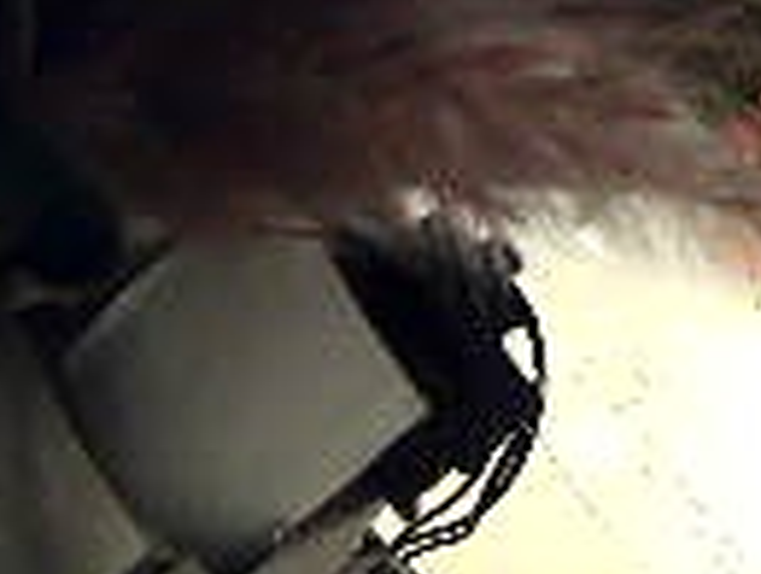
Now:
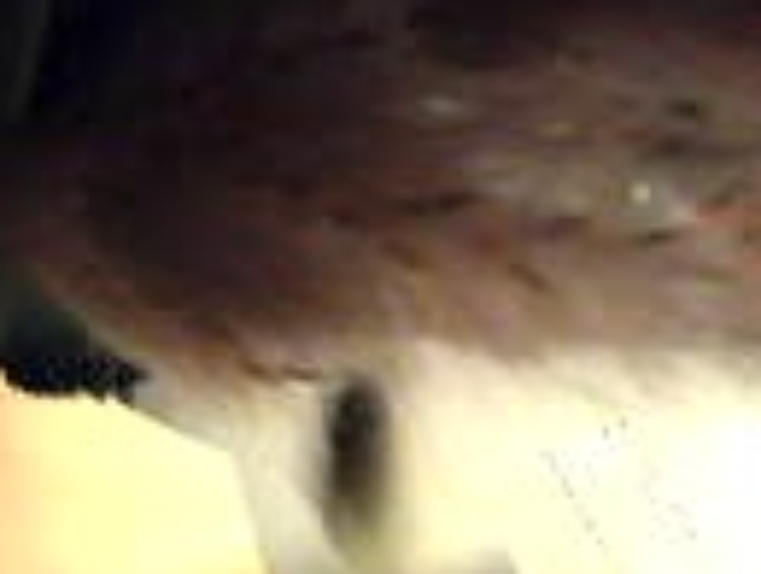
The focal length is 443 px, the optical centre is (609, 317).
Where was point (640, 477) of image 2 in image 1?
[642, 454]
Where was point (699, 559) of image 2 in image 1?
[709, 532]
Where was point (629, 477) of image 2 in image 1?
[630, 456]
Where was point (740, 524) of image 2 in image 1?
[749, 492]
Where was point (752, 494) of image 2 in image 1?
[759, 461]
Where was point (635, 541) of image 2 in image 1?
[642, 520]
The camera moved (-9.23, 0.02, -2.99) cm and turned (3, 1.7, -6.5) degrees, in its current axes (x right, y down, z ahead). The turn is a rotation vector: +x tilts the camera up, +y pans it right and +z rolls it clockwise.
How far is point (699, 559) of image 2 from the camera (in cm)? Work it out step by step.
Same point in image 1: (709, 532)
Lens distortion: too large to triangulate
Depth by eye ≈ 128.8 cm
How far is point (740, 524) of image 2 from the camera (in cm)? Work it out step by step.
Same point in image 1: (749, 492)
Lens distortion: too large to triangulate
Depth by eye ≈ 136.8 cm
